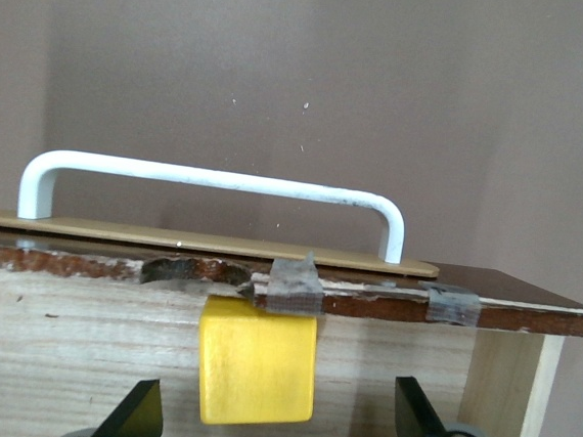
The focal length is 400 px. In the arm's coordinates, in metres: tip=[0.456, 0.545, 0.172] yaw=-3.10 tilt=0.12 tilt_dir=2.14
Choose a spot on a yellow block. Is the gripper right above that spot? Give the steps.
Yellow block: at (258, 354)
Spot straight below the gripper: (279, 381)
Offset right in the image ≈ -0.008 m
Offset up in the image ≈ 0.013 m
Image right, in the arm's axes = (cos(yaw), sin(yaw)) = (cos(-3.10), sin(-3.10)) = (-0.999, -0.042)
Image up, in the arm's axes = (-sin(yaw), cos(yaw)) = (0.042, -0.999)
Move = offset right × image right + offset up × image up = -0.008 × (-0.999, -0.042) + 0.013 × (0.042, -0.999) = (0.009, -0.013) m
New position = tip + move = (0.456, 0.545) + (0.009, -0.013) = (0.465, 0.532) m
Length of the move = √(0.009² + (-0.013)²) = 0.016 m
Lined up (within 0.02 m)? 0.016 < 0.02, so yes
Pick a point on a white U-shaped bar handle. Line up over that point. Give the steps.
White U-shaped bar handle: at (38, 180)
Spot straight below the gripper: (279, 381)
Offset right in the image ≈ -0.098 m
Offset up in the image ≈ 0.084 m
Image right, in the arm's axes = (cos(yaw), sin(yaw)) = (cos(-3.10), sin(-3.10)) = (-0.999, -0.042)
Image up, in the arm's axes = (-sin(yaw), cos(yaw)) = (0.042, -0.999)
Move = offset right × image right + offset up × image up = -0.098 × (-0.999, -0.042) + 0.084 × (0.042, -0.999) = (0.101, -0.080) m
New position = tip + move = (0.456, 0.545) + (0.101, -0.080) = (0.557, 0.465) m
Length of the move = √(0.101² + (-0.080)²) = 0.129 m
Lined up before the move (within 0.02 m)? 0.129 ≥ 0.02, so no
